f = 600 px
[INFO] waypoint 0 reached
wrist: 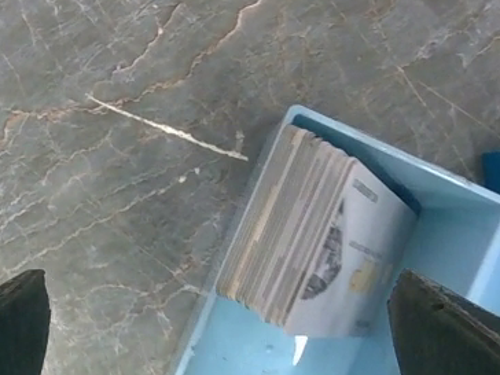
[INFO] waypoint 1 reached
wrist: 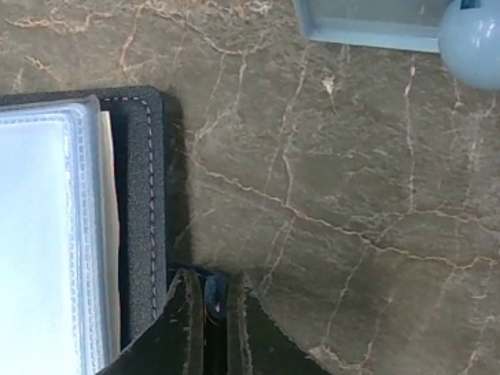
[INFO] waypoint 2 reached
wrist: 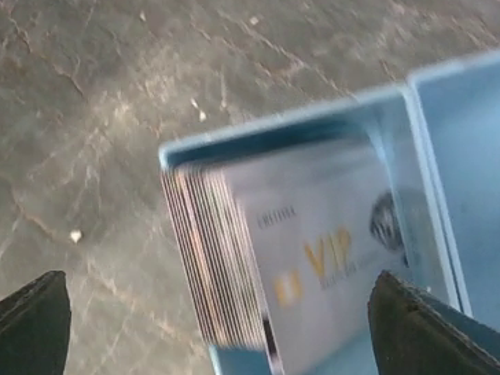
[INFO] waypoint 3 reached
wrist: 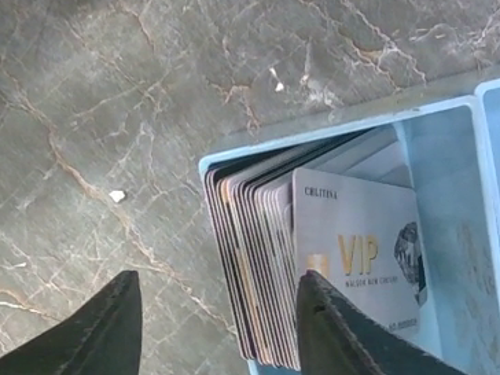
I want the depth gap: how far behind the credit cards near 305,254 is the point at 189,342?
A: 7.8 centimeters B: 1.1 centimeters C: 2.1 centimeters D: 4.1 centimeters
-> A
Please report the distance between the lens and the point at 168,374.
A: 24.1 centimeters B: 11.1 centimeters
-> A
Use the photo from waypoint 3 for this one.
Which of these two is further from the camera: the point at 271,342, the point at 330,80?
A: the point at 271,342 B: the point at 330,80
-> B
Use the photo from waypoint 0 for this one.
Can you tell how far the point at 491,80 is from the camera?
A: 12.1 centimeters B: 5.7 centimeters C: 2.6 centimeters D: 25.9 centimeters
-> D
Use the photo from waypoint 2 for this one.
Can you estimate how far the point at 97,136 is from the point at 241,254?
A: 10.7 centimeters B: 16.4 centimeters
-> A
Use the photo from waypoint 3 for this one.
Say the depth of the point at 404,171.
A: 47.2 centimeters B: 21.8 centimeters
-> B
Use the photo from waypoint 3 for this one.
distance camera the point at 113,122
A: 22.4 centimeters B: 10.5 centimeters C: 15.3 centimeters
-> A
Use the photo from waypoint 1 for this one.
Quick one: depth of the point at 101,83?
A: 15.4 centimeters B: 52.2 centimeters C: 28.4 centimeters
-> A
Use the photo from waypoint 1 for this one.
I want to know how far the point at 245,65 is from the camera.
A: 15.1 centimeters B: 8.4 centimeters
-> A
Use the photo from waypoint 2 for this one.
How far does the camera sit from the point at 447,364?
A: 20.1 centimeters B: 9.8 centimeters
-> B
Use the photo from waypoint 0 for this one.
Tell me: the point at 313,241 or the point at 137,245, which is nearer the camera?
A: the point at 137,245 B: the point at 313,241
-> B
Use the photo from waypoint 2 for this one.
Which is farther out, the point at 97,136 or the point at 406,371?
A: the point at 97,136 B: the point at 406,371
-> A
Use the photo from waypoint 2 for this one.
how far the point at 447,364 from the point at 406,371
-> 2.2 centimeters.
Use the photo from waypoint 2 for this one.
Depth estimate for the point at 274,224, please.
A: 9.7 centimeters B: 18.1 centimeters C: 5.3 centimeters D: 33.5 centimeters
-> B
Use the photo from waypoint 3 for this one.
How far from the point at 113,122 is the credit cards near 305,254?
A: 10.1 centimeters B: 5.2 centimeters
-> A
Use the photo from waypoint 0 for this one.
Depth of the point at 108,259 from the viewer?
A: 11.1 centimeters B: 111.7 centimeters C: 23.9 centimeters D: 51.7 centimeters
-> C
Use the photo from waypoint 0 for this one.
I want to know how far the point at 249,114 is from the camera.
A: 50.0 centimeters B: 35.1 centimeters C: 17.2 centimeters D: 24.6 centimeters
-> D
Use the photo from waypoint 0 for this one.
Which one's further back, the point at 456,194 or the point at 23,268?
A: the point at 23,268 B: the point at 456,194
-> A
